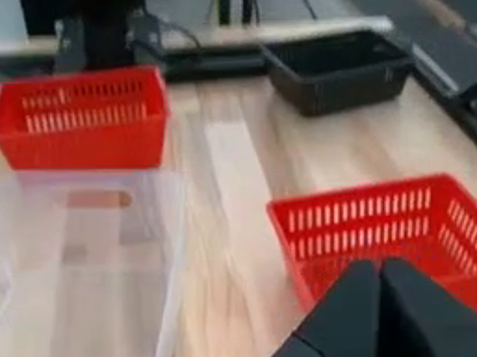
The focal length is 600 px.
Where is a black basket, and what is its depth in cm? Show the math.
Location: (351, 77)
Edges: (271, 83), (412, 61)
Size in pixels = sqrt((412 - 271)^2 + (83 - 61)^2) = 143 px
True size: about 16.3 cm
Distance from the camera = focal length * true size / size in pixels = 600 * 16.3 / 143 = 68.4 cm
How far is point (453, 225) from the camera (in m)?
0.47
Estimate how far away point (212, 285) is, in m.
0.45
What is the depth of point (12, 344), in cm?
39.3
